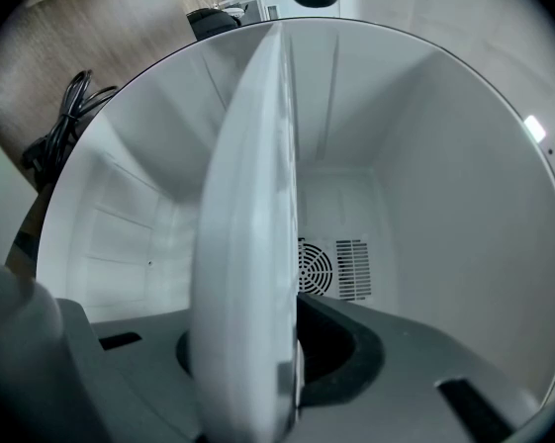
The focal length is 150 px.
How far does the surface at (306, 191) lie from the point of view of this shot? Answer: 0.235 m
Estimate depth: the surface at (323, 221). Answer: 0.216 m
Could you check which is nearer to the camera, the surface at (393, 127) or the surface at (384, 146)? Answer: the surface at (393, 127)
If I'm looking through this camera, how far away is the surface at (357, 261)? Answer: 0.189 m
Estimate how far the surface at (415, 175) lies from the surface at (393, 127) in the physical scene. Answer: 0.067 m
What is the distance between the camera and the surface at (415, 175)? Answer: 0.133 m
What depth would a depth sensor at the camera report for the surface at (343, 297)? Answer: 0.177 m
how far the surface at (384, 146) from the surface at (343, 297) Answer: 0.218 m
